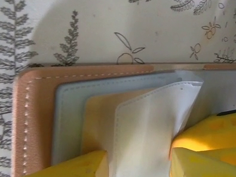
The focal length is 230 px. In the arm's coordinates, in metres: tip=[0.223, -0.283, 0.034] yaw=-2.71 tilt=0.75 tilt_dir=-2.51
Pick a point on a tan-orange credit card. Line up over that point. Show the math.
Tan-orange credit card: at (99, 121)
Spot straight below the gripper: (121, 147)
Gap right in the picture ≈ -0.010 m
Gap up in the picture ≈ 0.017 m
Picture right, in the arm's axes = (cos(yaw), sin(yaw)) = (cos(-2.71), sin(-2.71)) = (-0.908, -0.418)
Picture up, in the arm's axes = (-sin(yaw), cos(yaw)) = (0.418, -0.908)
Move = gap right × picture right + gap up × picture up = -0.010 × (-0.908, -0.418) + 0.017 × (0.418, -0.908) = (0.016, -0.011) m
New position = tip + move = (0.223, -0.283) + (0.016, -0.011) = (0.239, -0.294) m
Distance to move = √(0.016² + (-0.011)²) = 0.019 m
Lined up to begin with (within 0.02 m)? 0.019 < 0.02, so yes
